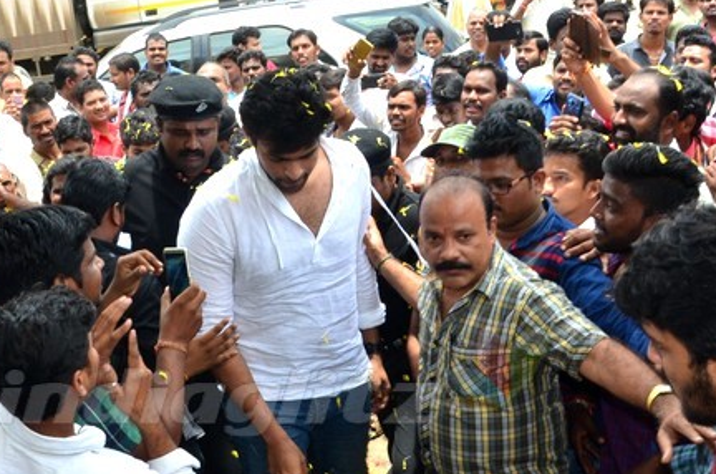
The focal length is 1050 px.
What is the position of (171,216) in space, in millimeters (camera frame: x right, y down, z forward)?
(-715, -79, 3985)

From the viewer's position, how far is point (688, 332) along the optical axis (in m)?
1.78

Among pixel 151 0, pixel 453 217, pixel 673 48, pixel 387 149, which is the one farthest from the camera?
pixel 151 0

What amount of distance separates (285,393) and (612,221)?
116 centimetres

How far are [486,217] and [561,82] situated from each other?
362 cm

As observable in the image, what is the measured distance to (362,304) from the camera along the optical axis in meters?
3.68

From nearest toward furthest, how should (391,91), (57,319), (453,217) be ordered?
(57,319) < (453,217) < (391,91)

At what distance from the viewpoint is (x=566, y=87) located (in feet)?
20.3

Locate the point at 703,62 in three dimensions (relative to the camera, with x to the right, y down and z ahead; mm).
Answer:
(2116, -1076, 6534)

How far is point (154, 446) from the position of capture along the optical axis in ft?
8.36

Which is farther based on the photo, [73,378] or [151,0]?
[151,0]

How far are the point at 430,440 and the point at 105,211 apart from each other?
58.1 inches

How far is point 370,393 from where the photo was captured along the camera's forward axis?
369cm

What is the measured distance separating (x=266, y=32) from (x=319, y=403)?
8.17 metres

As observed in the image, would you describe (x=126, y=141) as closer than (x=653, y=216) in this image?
No

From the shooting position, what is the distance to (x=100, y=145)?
23.3 ft

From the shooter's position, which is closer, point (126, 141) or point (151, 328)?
point (151, 328)

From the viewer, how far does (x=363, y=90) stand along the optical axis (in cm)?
760

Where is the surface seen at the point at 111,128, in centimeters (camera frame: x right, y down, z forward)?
(-172, -76, 724)

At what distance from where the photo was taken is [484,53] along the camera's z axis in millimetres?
8952

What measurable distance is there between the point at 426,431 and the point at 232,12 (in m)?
9.22

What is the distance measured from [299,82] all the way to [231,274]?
65 centimetres

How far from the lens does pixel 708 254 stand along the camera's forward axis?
1785 mm
